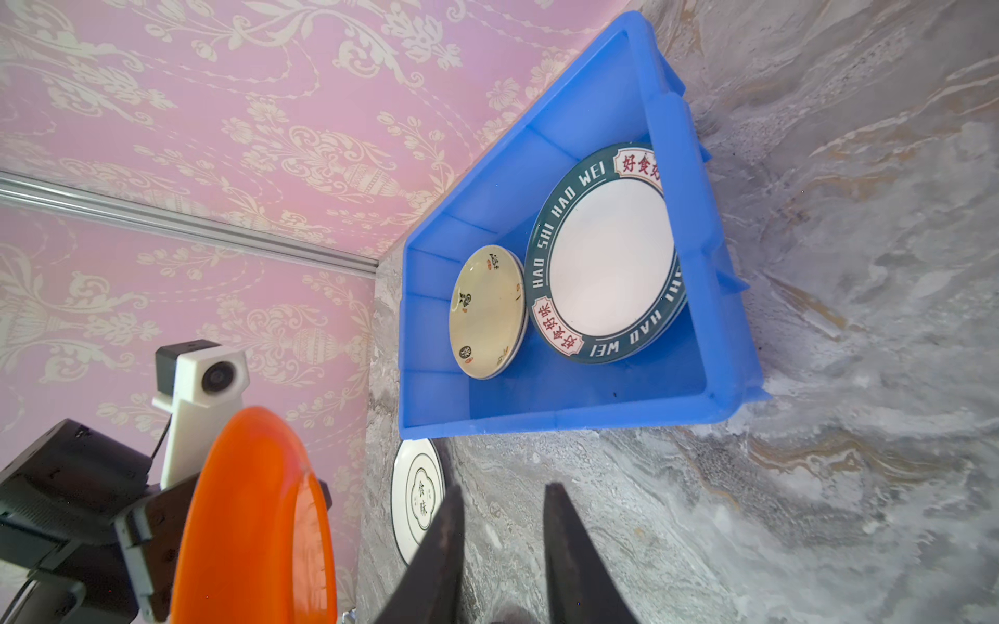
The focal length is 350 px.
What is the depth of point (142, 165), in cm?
57.4
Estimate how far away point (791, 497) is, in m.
0.206
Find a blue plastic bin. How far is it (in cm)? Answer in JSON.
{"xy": [674, 369], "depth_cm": 26.3}
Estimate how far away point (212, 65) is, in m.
0.423
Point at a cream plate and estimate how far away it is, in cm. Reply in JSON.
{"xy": [487, 323], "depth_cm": 44.0}
